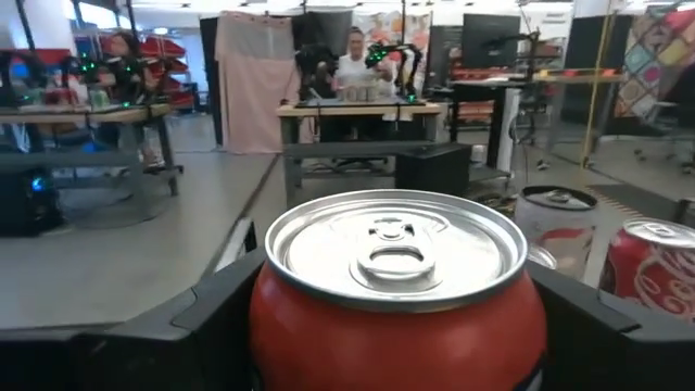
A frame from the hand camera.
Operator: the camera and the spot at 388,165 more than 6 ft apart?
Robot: Yes
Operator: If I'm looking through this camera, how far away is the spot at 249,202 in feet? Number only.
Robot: 10.1
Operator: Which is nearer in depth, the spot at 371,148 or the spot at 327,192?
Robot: spot at 371,148
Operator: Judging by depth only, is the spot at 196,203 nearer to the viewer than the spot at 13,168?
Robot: No
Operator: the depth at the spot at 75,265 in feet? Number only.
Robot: 7.0
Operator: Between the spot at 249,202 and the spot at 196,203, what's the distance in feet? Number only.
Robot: 1.6
